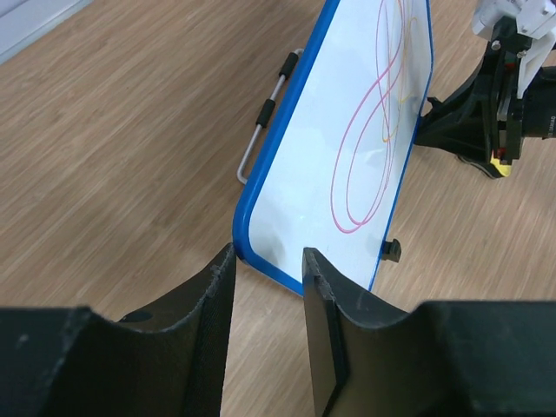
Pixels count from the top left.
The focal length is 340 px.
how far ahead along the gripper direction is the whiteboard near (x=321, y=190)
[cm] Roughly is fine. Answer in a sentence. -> Along the tool axis, the whiteboard near (x=321, y=190) sits beyond the tool tip by 5 cm.
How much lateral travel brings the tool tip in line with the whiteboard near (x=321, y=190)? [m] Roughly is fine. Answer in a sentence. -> The off-center distance of the whiteboard near (x=321, y=190) from the gripper centerline is 0.03 m right.
